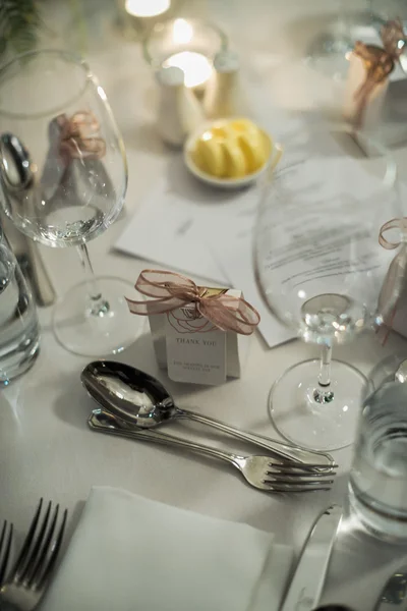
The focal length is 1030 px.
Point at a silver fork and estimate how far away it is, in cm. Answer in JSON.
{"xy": [246, 464], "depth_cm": 65.7}
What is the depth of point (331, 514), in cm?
61.8
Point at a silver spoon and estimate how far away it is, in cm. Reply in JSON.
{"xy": [162, 407], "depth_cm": 68.3}
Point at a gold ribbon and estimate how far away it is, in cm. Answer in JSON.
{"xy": [192, 293], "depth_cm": 65.3}
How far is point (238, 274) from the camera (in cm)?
76.8
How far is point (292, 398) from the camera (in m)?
0.700
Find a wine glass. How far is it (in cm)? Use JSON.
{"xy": [325, 275], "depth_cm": 64.8}
